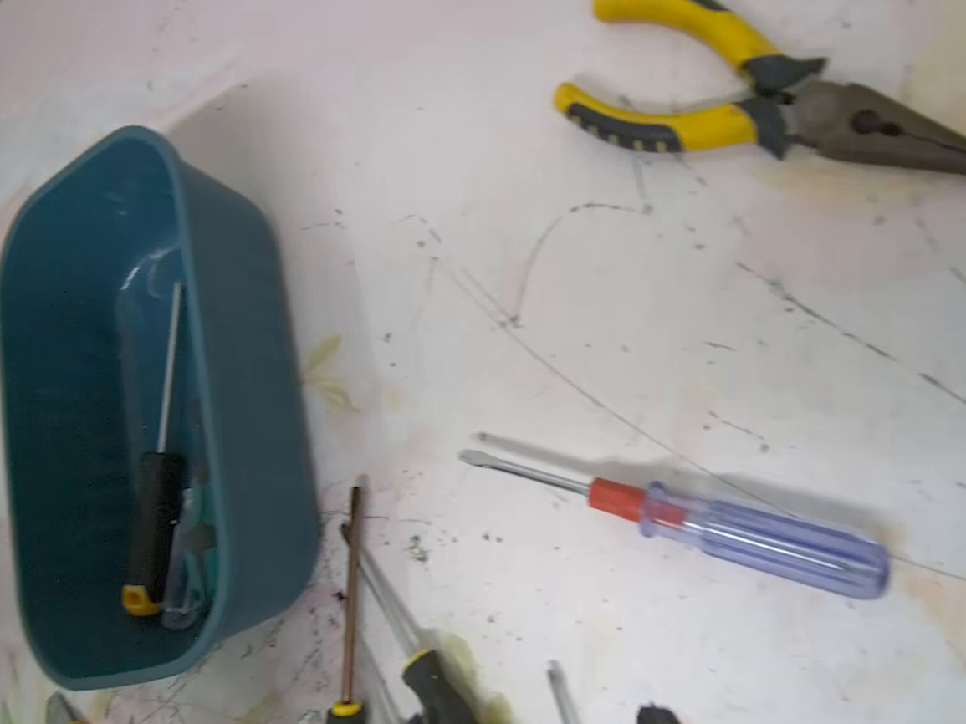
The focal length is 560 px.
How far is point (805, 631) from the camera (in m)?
0.203
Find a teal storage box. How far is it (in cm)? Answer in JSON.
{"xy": [132, 226], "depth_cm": 33.4}
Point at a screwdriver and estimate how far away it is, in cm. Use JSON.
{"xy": [835, 560], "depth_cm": 18.5}
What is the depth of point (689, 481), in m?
0.221
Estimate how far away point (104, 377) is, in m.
0.350
